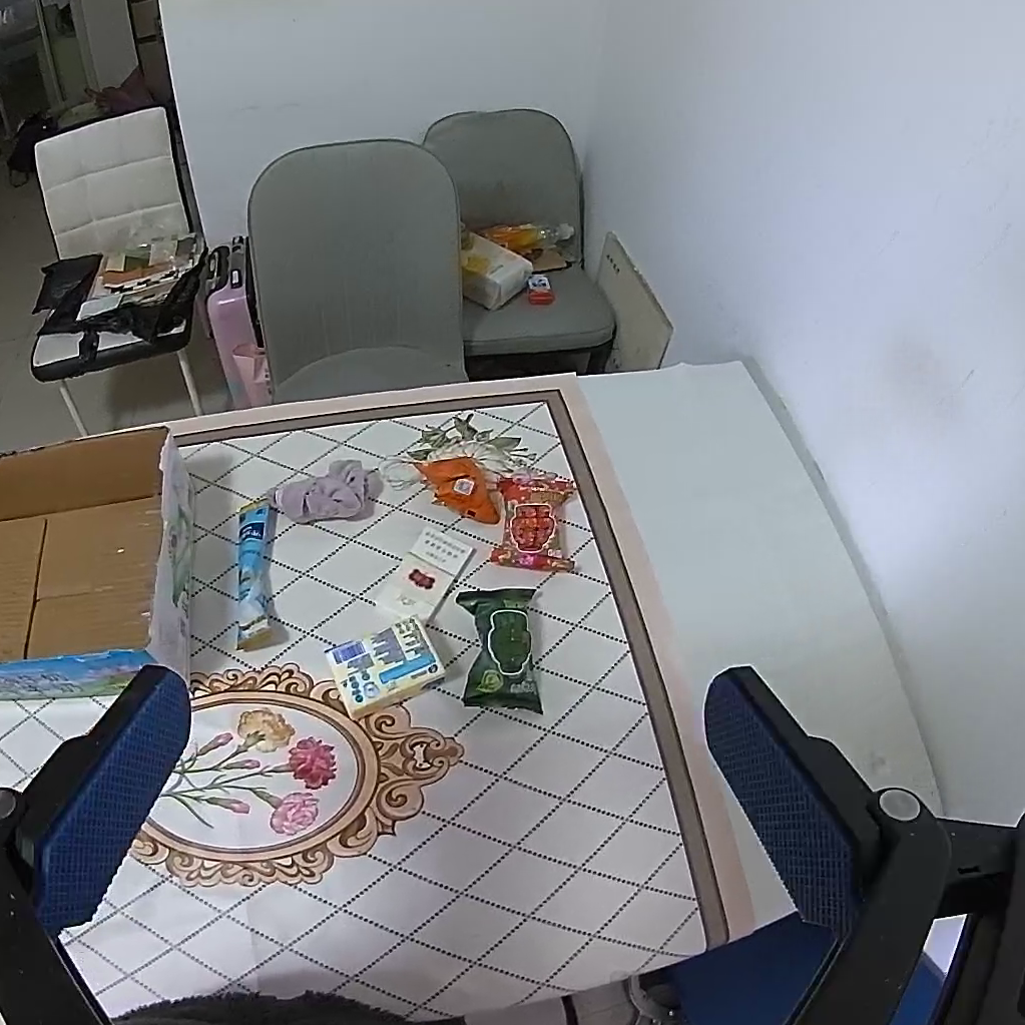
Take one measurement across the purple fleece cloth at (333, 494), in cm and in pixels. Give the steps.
Real span: about 11.7 cm
Endpoints: (285, 516), (379, 474)
Span in pixels = sqrt((379 - 285)^2 + (516 - 474)^2) = 103 px
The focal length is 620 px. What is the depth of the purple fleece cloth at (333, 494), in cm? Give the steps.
Depth = focal length * real span / span in pixels = 620 * 11.7 / 103 = 70.4 cm
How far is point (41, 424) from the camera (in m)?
1.701
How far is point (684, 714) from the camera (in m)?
0.551
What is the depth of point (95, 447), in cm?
59.7
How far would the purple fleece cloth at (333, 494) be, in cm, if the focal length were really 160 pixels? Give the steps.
Depth = focal length * real span / span in pixels = 160 * 11.7 / 103 = 18.2 cm
